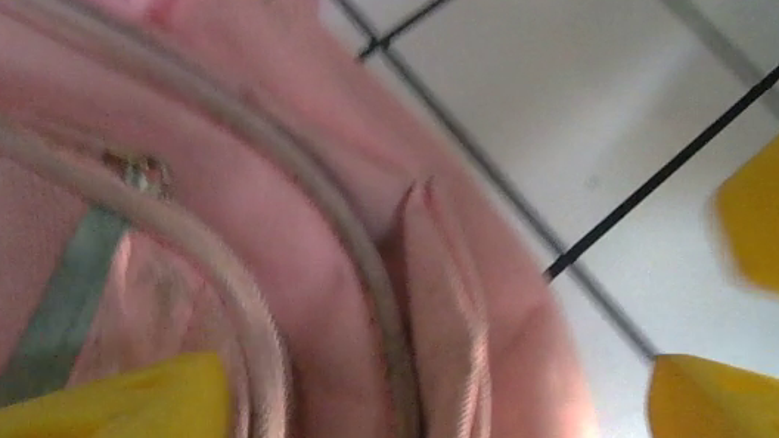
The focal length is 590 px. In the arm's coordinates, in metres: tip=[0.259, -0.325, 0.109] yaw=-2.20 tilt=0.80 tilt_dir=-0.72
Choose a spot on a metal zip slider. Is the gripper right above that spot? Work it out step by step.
Metal zip slider: at (43, 357)
Where the gripper would land: (405, 376)
Offset right in the image: about -0.073 m
Offset up in the image: about 0.003 m
Image right, in the arm's axes = (cos(yaw), sin(yaw)) = (cos(-2.20), sin(-2.20)) = (-0.589, -0.808)
Image up, in the arm's axes = (-sin(yaw), cos(yaw)) = (0.808, -0.589)
Move = offset right * image right + offset up * image up = -0.073 * (-0.589, -0.808) + 0.003 * (0.808, -0.589) = (0.045, 0.057) m
Target = tip + move = (0.259, -0.325) + (0.045, 0.057) = (0.304, -0.268) m
Length of the move = sqrt(0.045^2 + 0.057^2) = 0.073 m
Lined up (within 0.02 m)? 0.073 >= 0.02, so no
